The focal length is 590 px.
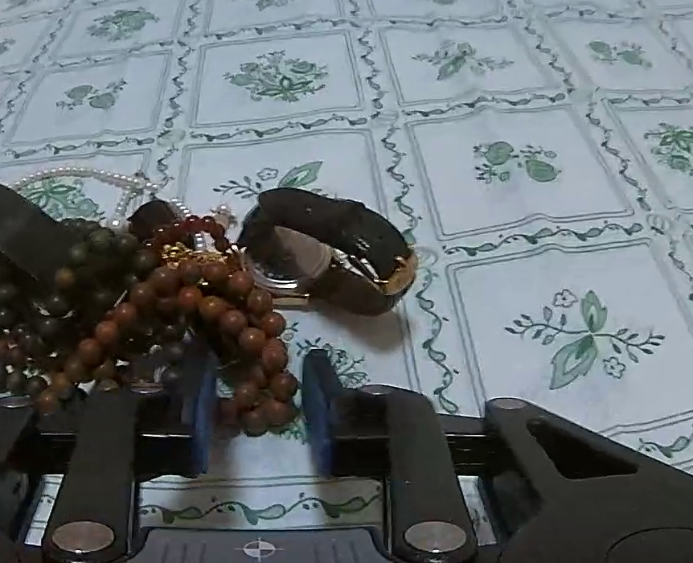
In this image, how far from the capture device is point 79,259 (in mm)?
172

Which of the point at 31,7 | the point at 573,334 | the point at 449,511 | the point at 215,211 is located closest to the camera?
the point at 449,511

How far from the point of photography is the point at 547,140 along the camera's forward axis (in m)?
0.25

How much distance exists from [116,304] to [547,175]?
173mm

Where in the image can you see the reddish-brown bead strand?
(252, 371)

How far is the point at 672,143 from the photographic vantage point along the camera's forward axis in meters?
0.25

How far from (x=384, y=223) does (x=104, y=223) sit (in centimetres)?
12.3

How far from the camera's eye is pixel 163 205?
0.692 ft

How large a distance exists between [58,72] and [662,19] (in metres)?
0.38

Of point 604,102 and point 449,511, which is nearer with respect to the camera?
point 449,511

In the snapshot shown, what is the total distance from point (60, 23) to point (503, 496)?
0.40 meters

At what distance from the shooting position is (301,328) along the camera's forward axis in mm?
195

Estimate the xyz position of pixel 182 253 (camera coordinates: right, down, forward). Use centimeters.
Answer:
(-5.1, -0.8, 18.2)

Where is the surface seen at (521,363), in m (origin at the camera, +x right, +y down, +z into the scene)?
(0.055, 0.026, 0.181)

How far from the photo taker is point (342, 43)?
1.008 feet

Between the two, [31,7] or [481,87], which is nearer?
[481,87]

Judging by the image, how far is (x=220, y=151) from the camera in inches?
10.09

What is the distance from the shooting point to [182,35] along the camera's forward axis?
322 millimetres
